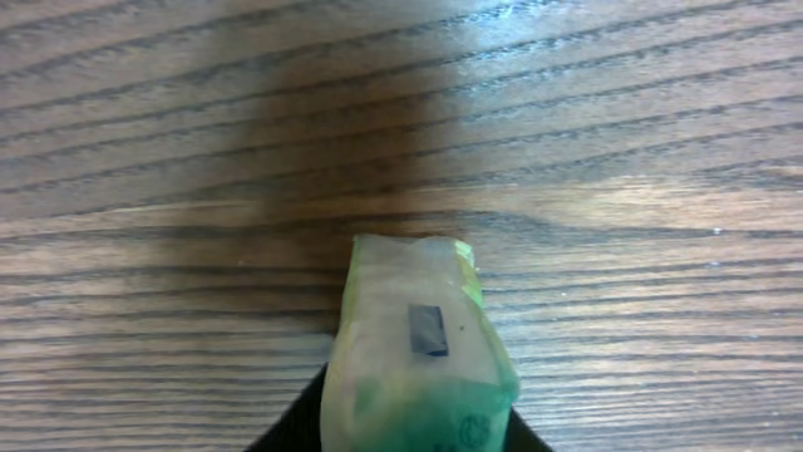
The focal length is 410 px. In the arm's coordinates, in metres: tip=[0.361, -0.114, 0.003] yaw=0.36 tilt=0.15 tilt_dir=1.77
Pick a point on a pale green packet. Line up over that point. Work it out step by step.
Pale green packet: at (420, 352)
Going straight down, the gripper lands at: (398, 344)
Gap right in the picture ≈ 0.003 m
Gap up in the picture ≈ 0.025 m
Picture right, in the arm's axes = (cos(yaw), sin(yaw)) = (cos(0.36), sin(0.36)) = (0.936, 0.352)
Picture up, in the arm's axes = (-sin(yaw), cos(yaw)) = (-0.352, 0.936)
Move = gap right * picture right + gap up * picture up = 0.003 * (0.936, 0.352) + 0.025 * (-0.352, 0.936) = (-0.006, 0.024) m
New position = tip + move = (0.361, -0.114) + (-0.006, 0.024) = (0.355, -0.090) m
Distance to move = sqrt((-0.006)^2 + 0.024^2) = 0.025 m
Lined up already (within 0.02 m)? 0.025 >= 0.02, so no
